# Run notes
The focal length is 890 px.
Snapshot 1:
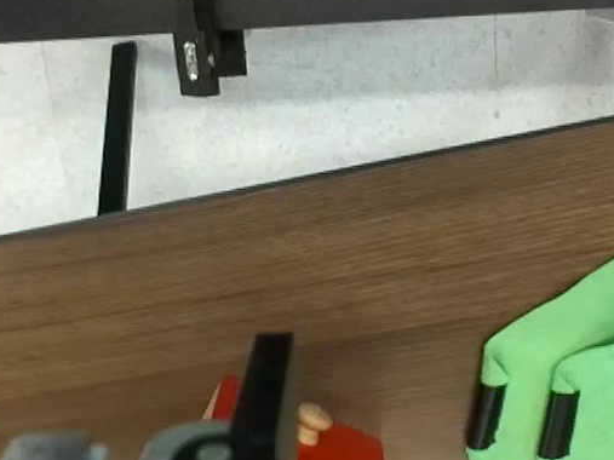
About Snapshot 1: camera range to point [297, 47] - 45.8in
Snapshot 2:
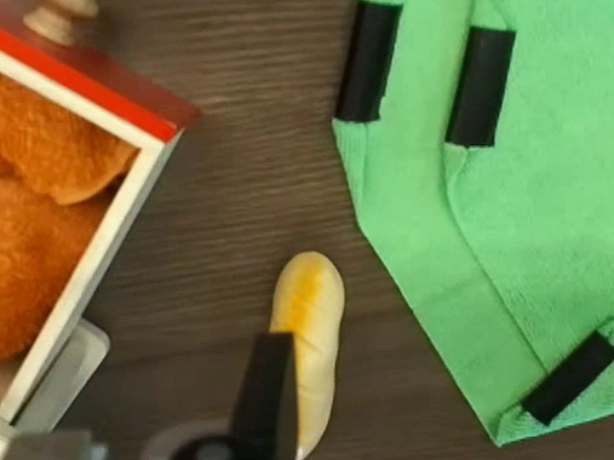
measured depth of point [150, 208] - 15.4in
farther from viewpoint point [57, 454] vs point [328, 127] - point [328, 127]
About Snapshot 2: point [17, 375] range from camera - 12.3in
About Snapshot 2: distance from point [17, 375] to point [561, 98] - 9.3in
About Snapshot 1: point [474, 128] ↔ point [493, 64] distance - 3.4in
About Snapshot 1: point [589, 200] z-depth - 20.7in
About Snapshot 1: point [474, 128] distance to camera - 46.3in
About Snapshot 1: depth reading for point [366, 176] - 20.9in
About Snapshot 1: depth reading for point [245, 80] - 46.4in
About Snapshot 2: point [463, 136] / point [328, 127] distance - 2.2in
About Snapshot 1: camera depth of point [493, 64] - 45.2in
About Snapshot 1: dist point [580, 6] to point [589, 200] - 4.5in
